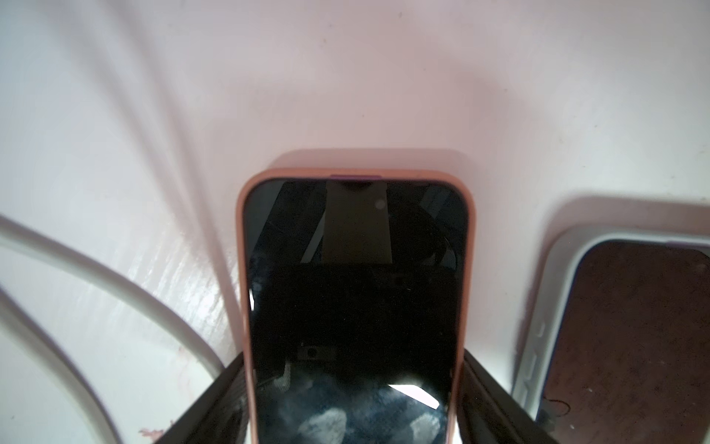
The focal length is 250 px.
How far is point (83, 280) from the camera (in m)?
0.09
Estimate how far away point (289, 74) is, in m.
0.08
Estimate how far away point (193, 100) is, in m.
0.08
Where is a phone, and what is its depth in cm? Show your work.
Position in the image: (375, 330)
Endpoints: (241, 306), (466, 306)
Size in the image = 466 - 241 = 225 px
True size ≈ 7.2 cm
Distance = focal length · true size / size in the image = 250 · 7.2 / 225 = 8.0 cm
